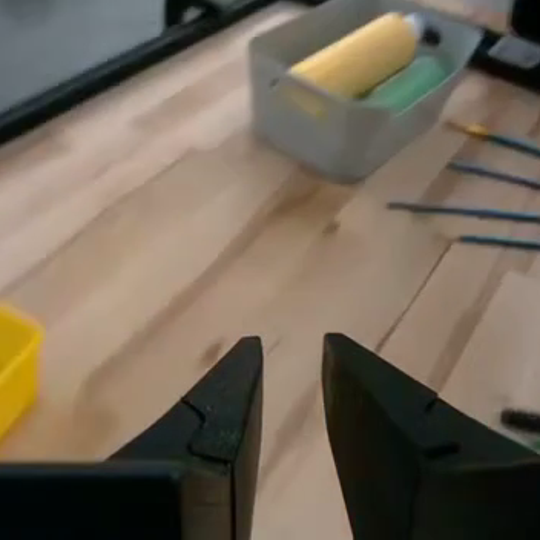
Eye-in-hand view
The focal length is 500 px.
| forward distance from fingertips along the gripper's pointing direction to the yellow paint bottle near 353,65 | 35.4 centimeters |
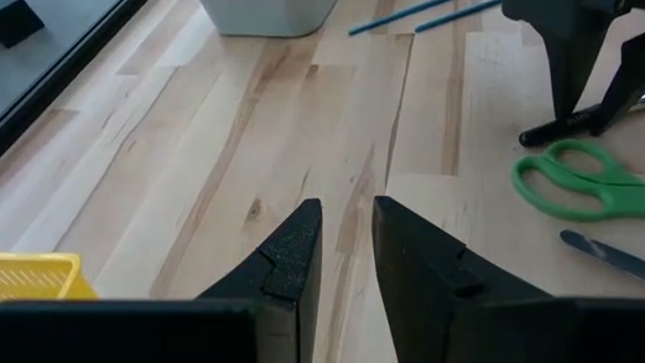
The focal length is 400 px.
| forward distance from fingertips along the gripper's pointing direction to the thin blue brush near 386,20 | 30.3 centimeters |
